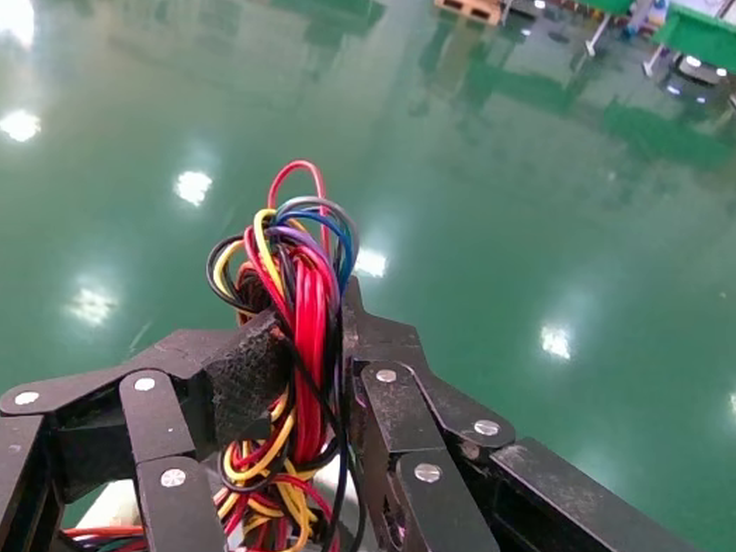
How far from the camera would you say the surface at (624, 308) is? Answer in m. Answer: 2.28 metres.
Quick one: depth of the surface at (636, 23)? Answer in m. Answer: 4.38 metres.
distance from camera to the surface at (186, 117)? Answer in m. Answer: 2.32 metres.
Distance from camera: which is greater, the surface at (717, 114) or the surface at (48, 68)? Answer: The surface at (717, 114).
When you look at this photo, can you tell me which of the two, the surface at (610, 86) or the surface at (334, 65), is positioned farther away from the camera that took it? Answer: The surface at (610, 86).
